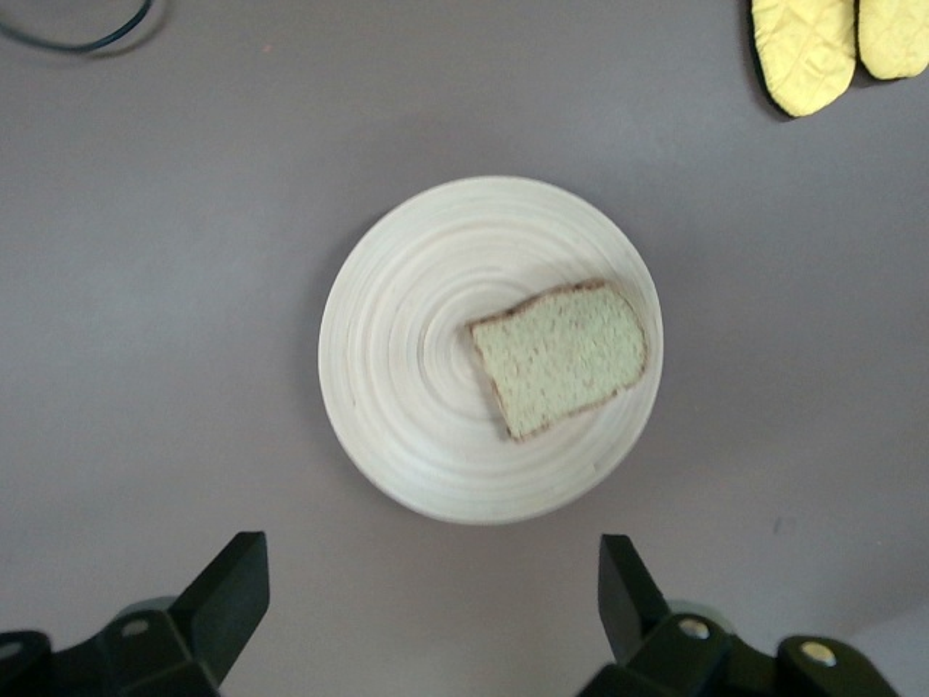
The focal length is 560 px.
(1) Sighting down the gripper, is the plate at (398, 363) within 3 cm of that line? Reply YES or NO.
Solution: NO
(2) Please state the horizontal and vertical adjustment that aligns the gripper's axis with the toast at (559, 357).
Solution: 90 mm to the right; 30 mm up
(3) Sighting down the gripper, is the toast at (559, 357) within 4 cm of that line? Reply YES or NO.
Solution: NO
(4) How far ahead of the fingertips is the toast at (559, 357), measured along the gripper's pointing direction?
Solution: 339 mm
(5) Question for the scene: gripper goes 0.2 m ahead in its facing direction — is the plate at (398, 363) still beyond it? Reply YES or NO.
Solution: YES
